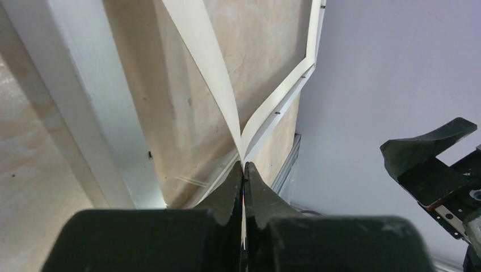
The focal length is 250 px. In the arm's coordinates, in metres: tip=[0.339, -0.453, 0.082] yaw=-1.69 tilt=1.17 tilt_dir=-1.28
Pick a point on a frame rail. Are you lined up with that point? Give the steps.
Frame rail: at (96, 113)
Going straight down, the gripper lands at: (165, 146)
Error right in the image: about -0.059 m
Error up in the image: about 0.051 m
Image right, in the arm's axes = (cos(yaw), sin(yaw)) = (cos(-1.69), sin(-1.69)) = (-0.119, -0.993)
Image up, in the arm's axes = (-sin(yaw), cos(yaw)) = (0.993, -0.119)
Move = error right * image right + error up * image up = -0.059 * (-0.119, -0.993) + 0.051 * (0.993, -0.119) = (0.058, 0.053) m
New position = tip + move = (0.339, -0.453) + (0.058, 0.053) = (0.397, -0.400) m
Distance to move = sqrt(0.058^2 + 0.053^2) = 0.079 m
Lined up (within 0.02 m)? 0.079 >= 0.02, so no
